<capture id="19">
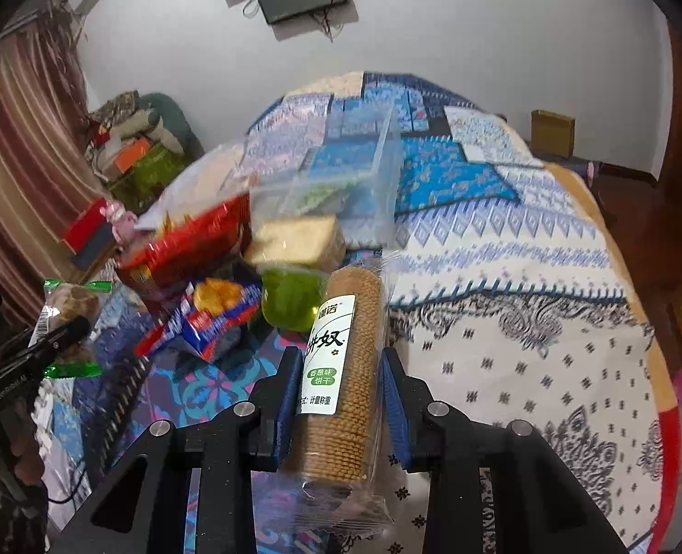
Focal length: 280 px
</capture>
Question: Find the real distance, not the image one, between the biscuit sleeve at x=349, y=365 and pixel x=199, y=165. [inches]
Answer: 42.5 in or so.

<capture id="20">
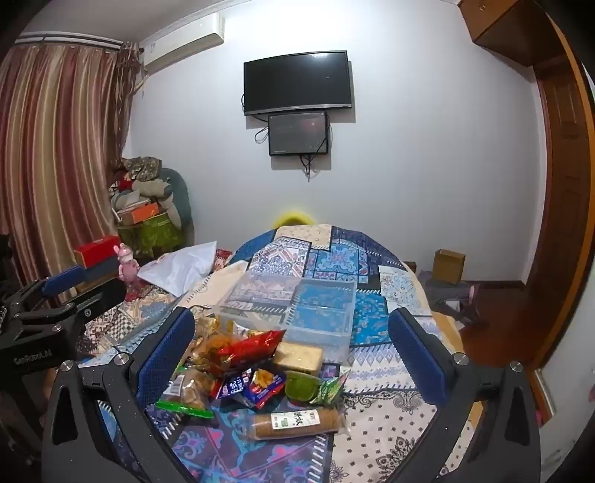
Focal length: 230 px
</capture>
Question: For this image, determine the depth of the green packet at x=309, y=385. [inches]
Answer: Its depth is about 11.1 in.

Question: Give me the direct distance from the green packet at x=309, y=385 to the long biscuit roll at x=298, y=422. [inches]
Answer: That's roughly 2.6 in.

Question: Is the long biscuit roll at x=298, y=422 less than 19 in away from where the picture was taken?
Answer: yes

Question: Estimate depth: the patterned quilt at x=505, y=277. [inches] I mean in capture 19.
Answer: The depth is 7.0 in.

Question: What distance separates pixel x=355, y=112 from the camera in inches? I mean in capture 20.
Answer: It's 50.0 in away.

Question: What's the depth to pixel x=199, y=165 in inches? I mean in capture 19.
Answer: 36.2 in.

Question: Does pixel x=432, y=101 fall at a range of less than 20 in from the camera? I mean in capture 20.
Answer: no

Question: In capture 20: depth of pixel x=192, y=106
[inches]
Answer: It's about 59.1 in away.

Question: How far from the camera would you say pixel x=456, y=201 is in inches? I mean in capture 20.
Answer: Roughly 50.6 in.

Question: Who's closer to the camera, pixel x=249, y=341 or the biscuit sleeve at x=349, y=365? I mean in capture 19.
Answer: The biscuit sleeve at x=349, y=365 is the nearer one.

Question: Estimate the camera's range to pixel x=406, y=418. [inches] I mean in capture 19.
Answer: 2.9 in.

